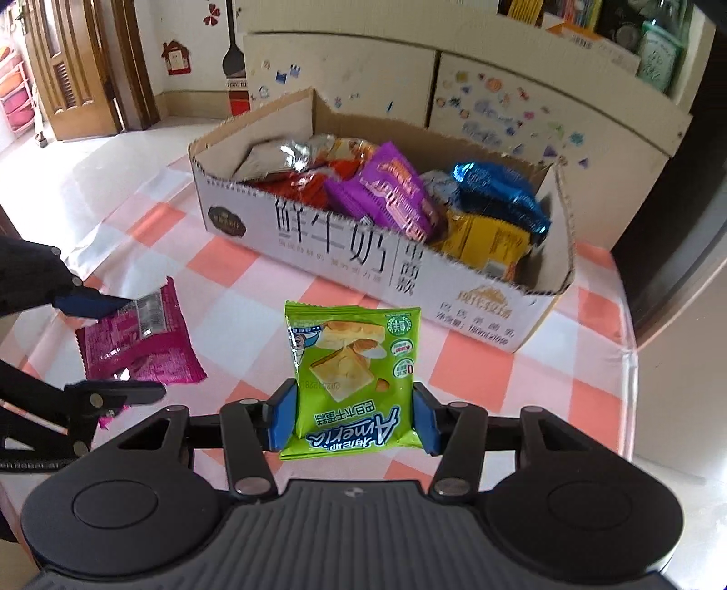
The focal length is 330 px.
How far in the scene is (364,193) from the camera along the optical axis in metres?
0.21

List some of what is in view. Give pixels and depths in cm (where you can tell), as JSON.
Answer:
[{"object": "magenta packet", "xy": [141, 340], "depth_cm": 16.0}, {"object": "green snack packet", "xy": [352, 376], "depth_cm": 14.0}, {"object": "wooden door", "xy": [77, 68]}]

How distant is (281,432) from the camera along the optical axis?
10.8 centimetres

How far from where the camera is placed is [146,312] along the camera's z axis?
0.17 meters

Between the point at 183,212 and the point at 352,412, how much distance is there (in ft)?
0.95

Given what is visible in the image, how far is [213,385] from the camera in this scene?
0.21 meters

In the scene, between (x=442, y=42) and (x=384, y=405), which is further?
(x=442, y=42)

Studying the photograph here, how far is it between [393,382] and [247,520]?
0.321 ft

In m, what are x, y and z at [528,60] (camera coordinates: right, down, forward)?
(0.168, -0.238, 0.222)

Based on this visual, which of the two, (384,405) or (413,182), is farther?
(413,182)

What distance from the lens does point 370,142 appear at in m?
0.35

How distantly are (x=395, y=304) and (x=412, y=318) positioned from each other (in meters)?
0.09

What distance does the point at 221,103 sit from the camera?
998mm

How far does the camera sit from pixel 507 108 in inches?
10.76

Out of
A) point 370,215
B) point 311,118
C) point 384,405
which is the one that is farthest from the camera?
point 311,118

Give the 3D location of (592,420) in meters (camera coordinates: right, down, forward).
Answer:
(0.183, 0.084, 0.199)

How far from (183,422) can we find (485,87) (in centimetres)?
36.5

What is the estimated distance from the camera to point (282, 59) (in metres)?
0.34
